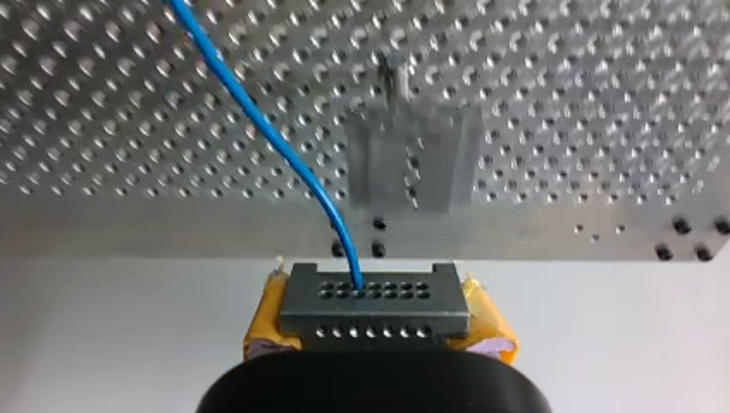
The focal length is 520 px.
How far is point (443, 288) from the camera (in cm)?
12.7
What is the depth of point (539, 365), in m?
0.399
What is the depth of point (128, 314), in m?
0.402
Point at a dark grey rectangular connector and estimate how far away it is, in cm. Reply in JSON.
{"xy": [407, 314], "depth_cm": 11.8}
